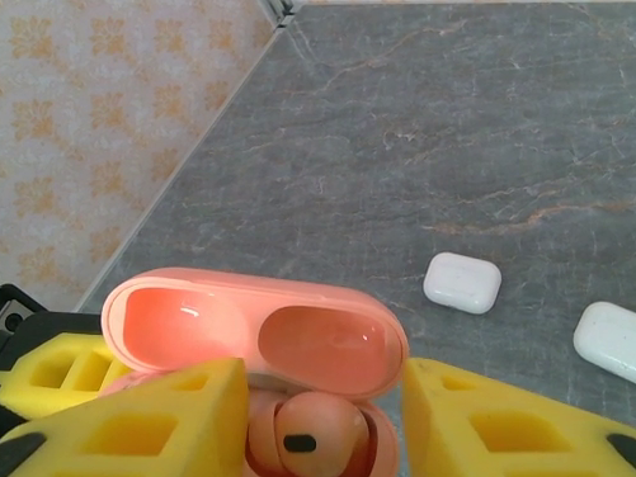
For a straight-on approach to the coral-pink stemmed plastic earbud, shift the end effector 0.1 inches to the left and 0.2 inches down.
